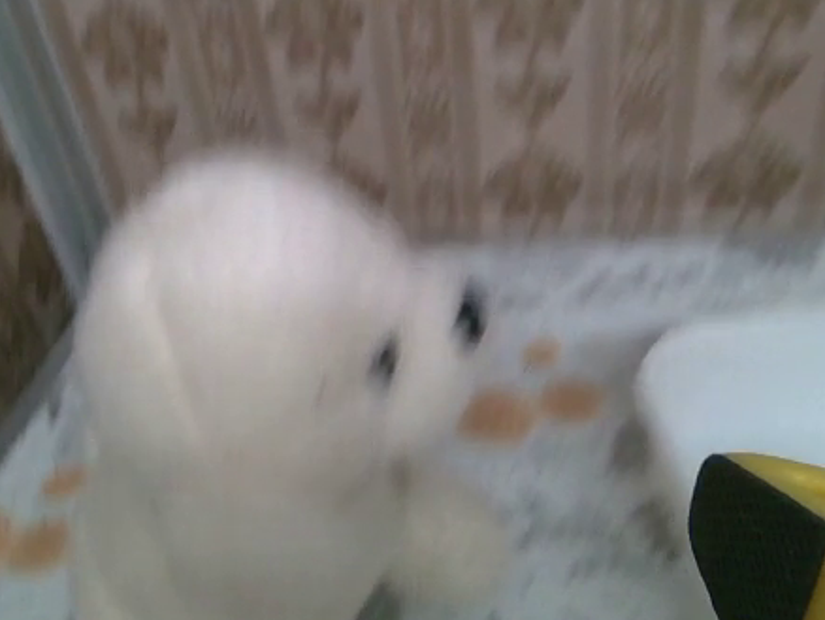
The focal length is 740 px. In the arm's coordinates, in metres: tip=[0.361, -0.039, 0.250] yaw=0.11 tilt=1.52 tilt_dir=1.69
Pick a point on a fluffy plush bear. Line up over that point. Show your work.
Fluffy plush bear: pixel (257, 392)
Spot straight below the gripper: below the picture
Error right in the picture ~ -0.024 m
Error up in the picture ~ 0.072 m
Picture right, in the arm's axes = (cos(yaw), sin(yaw)) = (cos(0.11), sin(0.11)) = (0.994, 0.110)
Picture up, in the arm's axes = (-sin(yaw), cos(yaw)) = (-0.110, 0.994)
Move = error right * picture right + error up * picture up = -0.024 * (0.994, 0.110) + 0.072 * (-0.110, 0.994) = (-0.032, 0.069) m
New position = tip + move = (0.361, -0.039) + (-0.032, 0.069) = (0.329, 0.030) m
Length of the move = sqrt((-0.032)**2 + 0.069**2) = 0.076 m
Lined up before moving (within 0.02 m)? 0.076 >= 0.02, so no
